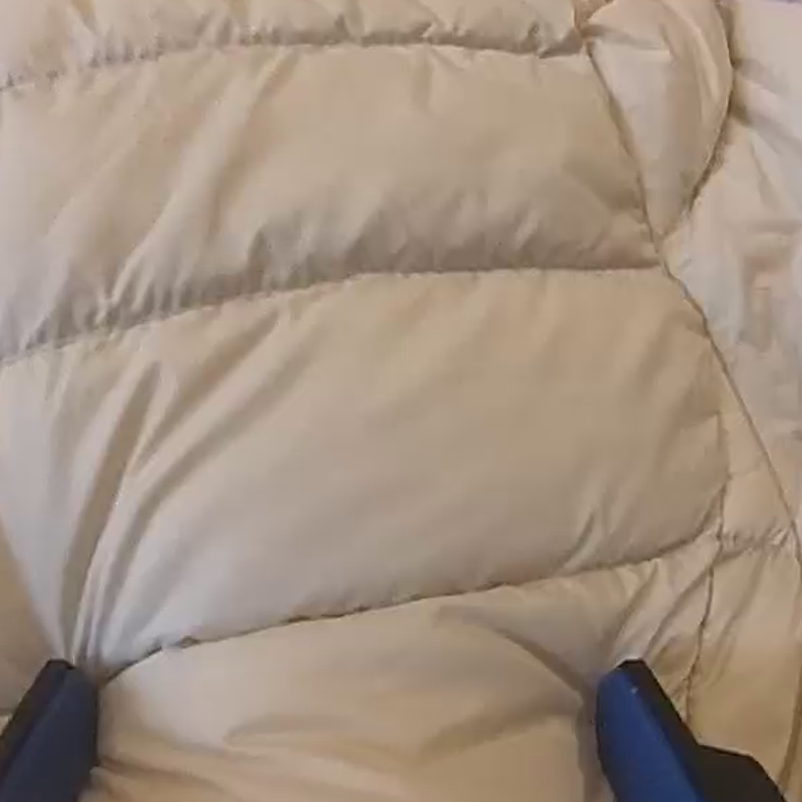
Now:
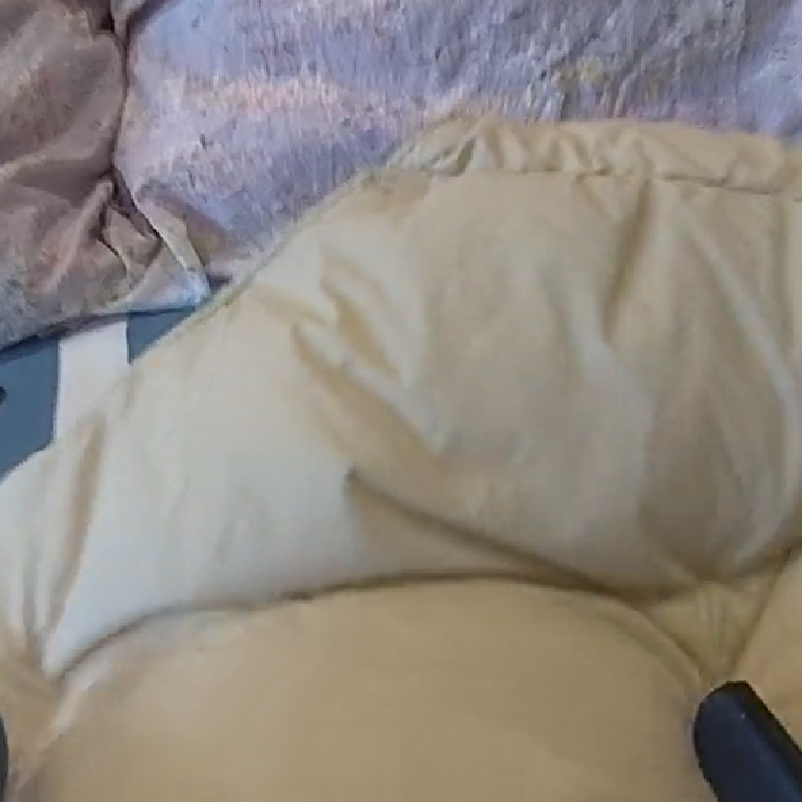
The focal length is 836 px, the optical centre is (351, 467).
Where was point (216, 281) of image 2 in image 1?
hidden
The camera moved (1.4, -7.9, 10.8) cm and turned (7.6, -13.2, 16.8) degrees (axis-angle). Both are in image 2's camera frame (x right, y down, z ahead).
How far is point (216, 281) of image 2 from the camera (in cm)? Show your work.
Same point in image 1: hidden, so can't triangulate
Depth by eye ≈ 32.6 cm
